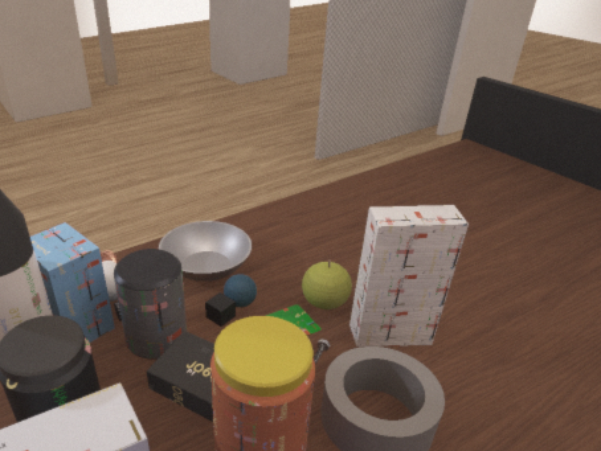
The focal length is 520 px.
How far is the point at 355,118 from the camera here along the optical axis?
2520mm

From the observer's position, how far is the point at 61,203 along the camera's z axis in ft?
6.670

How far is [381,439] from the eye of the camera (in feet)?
1.513

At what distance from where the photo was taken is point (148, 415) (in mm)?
503

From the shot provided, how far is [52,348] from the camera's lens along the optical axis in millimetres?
437

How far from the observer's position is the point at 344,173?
7.830 ft

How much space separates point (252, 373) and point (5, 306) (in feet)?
0.853

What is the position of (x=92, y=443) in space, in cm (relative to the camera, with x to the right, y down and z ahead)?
(-16.8, 17.7, 38.7)

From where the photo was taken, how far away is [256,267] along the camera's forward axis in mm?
735

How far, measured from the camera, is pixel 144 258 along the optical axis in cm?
55.1

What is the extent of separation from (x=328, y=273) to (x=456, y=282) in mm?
199

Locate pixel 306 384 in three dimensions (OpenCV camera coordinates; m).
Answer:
(0.004, 0.126, 0.407)

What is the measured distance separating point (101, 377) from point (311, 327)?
0.842ft
